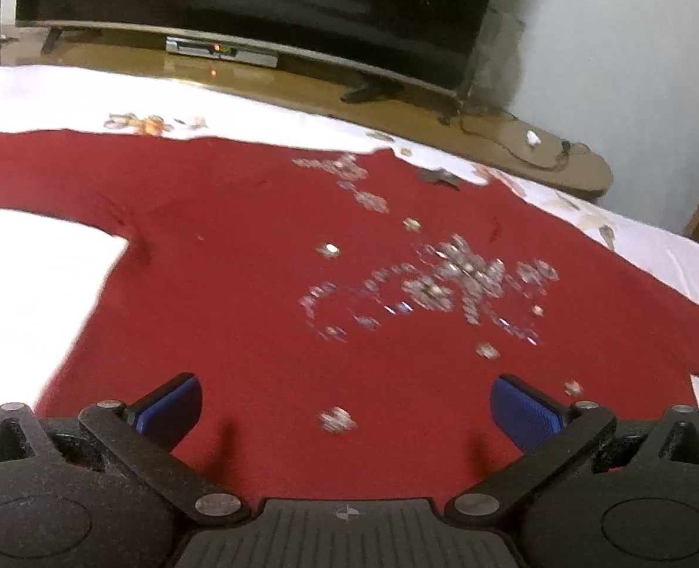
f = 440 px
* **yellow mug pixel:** Not found.
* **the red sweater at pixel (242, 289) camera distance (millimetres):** 270
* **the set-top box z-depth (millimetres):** 851
